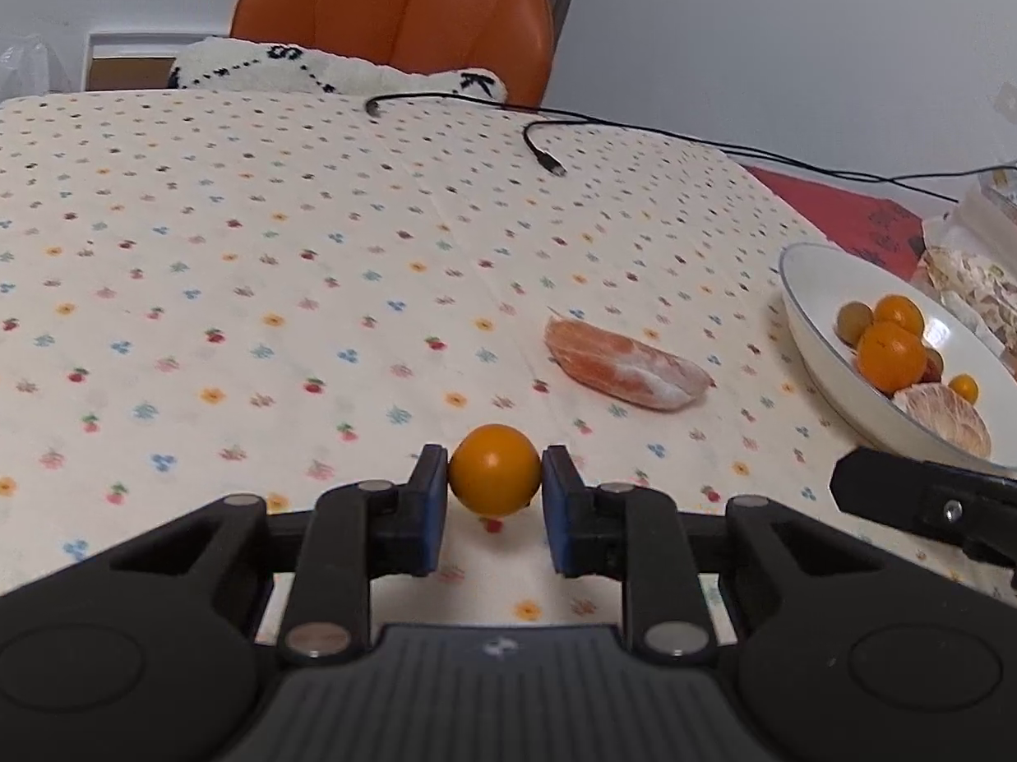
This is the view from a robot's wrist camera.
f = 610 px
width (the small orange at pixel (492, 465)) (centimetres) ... 2.3
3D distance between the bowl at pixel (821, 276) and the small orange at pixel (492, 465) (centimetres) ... 30.8
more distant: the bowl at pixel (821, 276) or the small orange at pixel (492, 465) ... bowl
